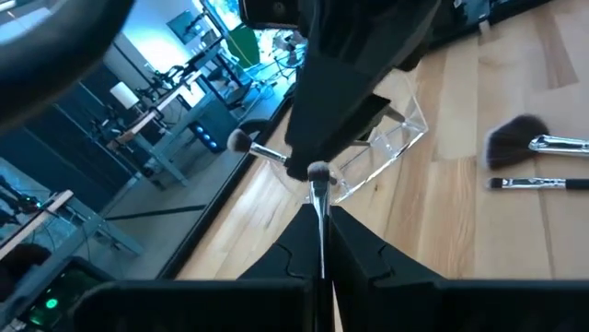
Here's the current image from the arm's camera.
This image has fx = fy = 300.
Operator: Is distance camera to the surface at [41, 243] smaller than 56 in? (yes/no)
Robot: no
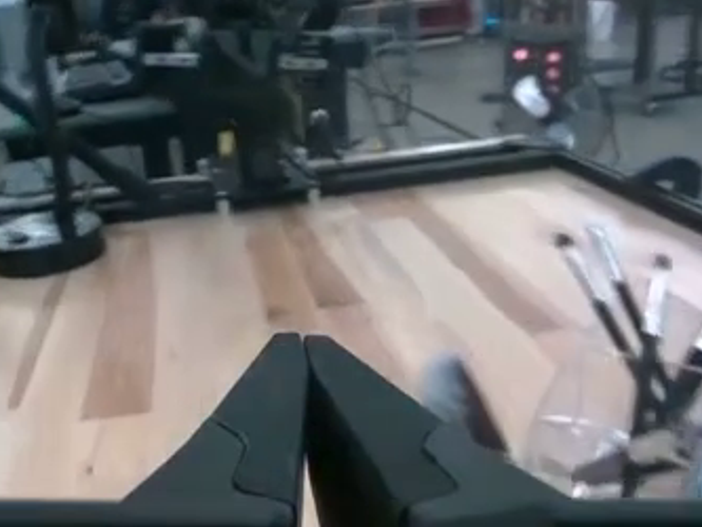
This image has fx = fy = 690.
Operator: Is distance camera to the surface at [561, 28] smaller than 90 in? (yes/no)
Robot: no
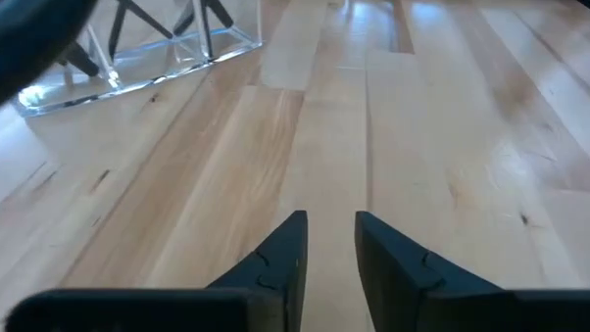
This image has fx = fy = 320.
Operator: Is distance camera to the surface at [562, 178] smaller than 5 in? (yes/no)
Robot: no
